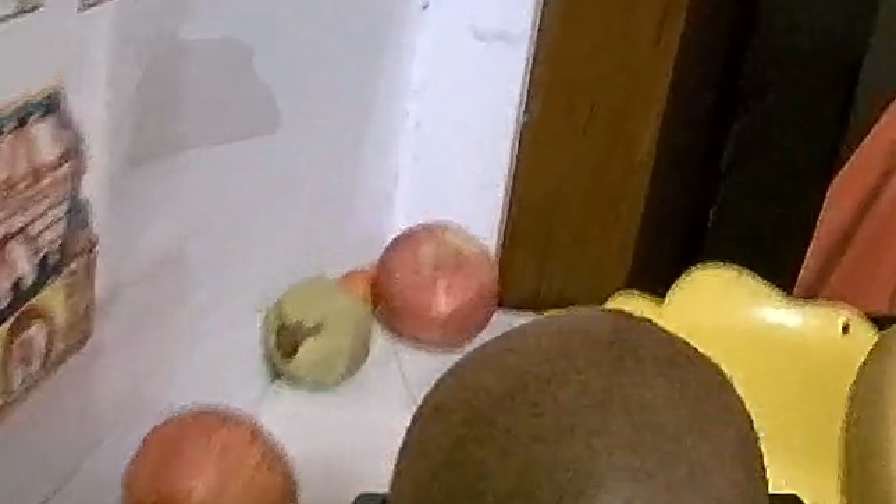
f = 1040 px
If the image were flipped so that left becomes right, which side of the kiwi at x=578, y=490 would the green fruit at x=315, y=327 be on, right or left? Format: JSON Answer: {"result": "right"}
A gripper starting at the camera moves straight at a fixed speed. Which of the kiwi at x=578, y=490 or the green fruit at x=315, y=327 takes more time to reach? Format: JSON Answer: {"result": "the green fruit"}
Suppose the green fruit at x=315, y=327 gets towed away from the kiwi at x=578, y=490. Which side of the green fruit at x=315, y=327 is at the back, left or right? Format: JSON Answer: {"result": "right"}
